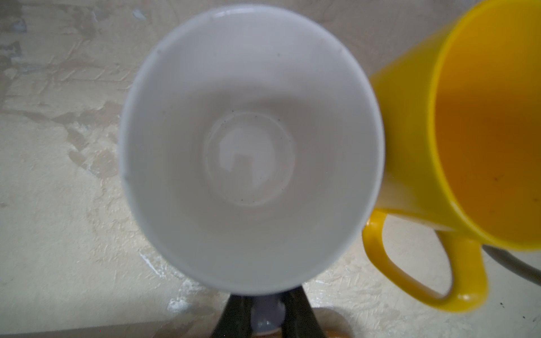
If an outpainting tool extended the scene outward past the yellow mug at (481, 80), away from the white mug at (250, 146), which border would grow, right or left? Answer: right
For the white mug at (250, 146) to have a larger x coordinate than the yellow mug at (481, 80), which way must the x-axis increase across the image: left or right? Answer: left
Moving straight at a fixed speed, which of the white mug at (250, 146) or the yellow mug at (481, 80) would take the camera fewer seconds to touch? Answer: the yellow mug
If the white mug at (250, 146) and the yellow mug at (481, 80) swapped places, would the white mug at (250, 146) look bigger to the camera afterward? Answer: yes
